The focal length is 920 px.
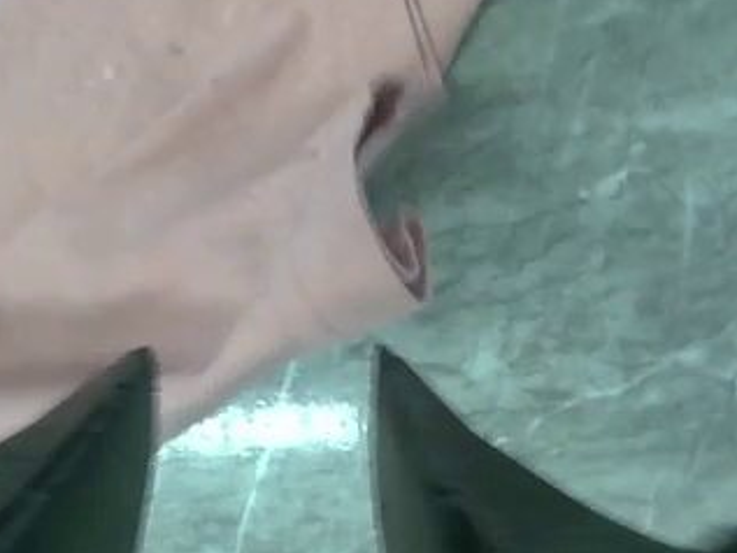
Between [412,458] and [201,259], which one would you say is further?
[201,259]

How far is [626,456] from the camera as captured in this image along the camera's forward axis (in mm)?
337

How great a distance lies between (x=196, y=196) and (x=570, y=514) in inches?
10.94

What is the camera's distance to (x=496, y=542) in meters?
0.07

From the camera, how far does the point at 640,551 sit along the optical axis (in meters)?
0.07

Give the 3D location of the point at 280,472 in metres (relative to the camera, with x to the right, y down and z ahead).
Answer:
(-0.035, 0.077, 0.360)

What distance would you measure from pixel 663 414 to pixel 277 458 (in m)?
0.14

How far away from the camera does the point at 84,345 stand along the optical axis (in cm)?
35.9

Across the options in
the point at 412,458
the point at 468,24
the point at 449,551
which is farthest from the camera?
the point at 468,24

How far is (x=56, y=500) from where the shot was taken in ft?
0.28

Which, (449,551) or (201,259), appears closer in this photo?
(449,551)

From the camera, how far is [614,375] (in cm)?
33.2

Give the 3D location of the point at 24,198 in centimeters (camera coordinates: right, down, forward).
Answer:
(-13.8, -3.1, 35.5)

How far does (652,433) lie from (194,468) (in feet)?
0.57

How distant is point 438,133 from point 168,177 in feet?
0.34

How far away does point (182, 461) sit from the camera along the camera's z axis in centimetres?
36.6

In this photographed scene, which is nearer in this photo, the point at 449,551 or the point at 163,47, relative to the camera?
the point at 449,551

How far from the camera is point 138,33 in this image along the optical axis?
0.34 meters

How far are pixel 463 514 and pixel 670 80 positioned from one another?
261 millimetres

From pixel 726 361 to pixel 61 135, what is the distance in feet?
0.85

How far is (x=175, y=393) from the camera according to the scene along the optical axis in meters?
0.34

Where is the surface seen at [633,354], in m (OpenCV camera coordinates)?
(0.092, 0.027, 0.330)

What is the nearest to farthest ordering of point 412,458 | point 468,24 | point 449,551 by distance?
1. point 449,551
2. point 412,458
3. point 468,24
